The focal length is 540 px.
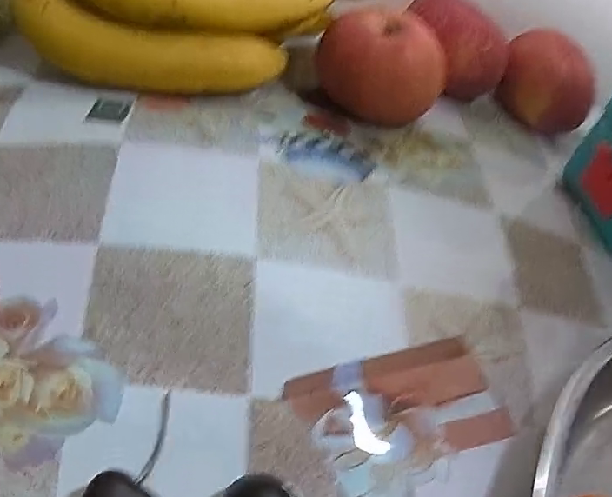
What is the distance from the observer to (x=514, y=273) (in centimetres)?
26.8

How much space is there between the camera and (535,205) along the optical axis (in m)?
0.31

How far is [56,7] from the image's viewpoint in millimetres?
260

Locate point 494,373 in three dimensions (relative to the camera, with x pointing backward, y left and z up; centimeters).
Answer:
(-22.8, -8.7, -5.1)

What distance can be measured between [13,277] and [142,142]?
0.10m

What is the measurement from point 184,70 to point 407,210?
135 mm

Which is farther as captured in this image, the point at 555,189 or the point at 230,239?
the point at 555,189

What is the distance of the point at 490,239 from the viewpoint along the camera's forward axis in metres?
0.28

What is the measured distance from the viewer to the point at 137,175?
0.792 feet

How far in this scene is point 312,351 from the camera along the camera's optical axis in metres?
0.21

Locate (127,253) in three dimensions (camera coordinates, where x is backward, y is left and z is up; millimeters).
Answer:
(-215, 73, 0)

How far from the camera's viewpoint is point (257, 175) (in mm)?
258

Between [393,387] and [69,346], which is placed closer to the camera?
[69,346]

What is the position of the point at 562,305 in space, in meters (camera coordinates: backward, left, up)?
(-0.267, -0.139, -0.021)

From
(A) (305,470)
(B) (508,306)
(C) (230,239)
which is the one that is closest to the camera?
(A) (305,470)

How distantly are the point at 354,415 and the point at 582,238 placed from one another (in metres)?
0.21

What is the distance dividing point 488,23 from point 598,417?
0.26 meters

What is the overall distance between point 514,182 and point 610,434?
0.521ft

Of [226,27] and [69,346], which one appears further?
[226,27]

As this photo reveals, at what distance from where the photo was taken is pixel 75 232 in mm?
216

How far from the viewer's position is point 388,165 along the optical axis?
0.949 ft

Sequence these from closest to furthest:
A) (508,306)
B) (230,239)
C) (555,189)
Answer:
1. (230,239)
2. (508,306)
3. (555,189)

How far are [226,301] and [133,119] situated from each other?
0.12 m
